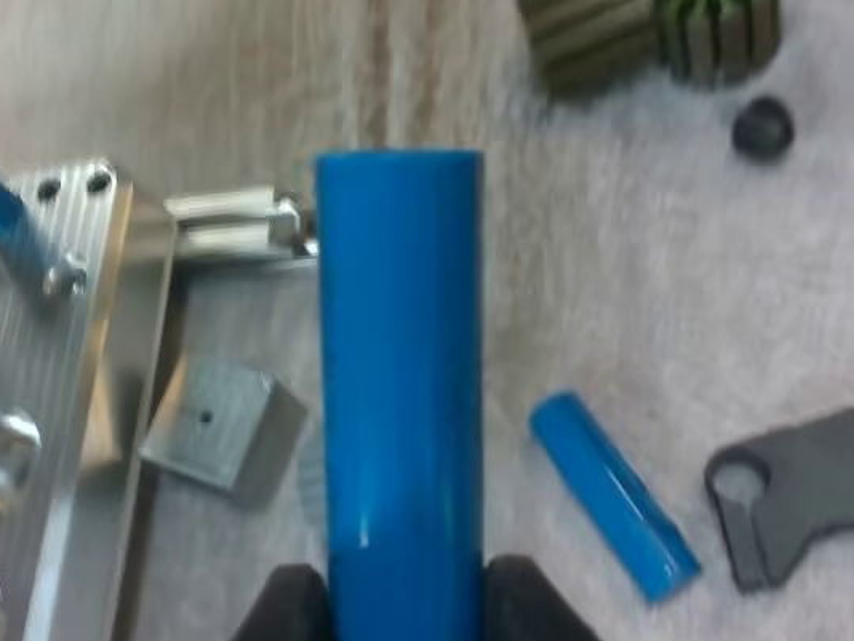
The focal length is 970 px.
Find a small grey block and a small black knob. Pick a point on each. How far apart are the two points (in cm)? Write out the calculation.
Small grey block: pixel (223, 430), depth ≈ 32.5 cm
Small black knob: pixel (762, 128), depth ≈ 30.8 cm
Offset in the image plane ≈ 19.7 cm
Depth offset = 32.5 - 30.8 = 1.7 cm
Distance = √(offset in the image plane² + depth offset²) = √(19.7² + 1.7²) = 19.8 cm
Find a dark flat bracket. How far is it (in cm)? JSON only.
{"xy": [790, 488], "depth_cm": 26.8}
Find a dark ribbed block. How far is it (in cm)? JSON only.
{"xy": [582, 18], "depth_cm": 33.2}
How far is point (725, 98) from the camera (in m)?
0.330
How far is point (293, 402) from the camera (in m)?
0.338
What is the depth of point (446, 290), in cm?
8.6
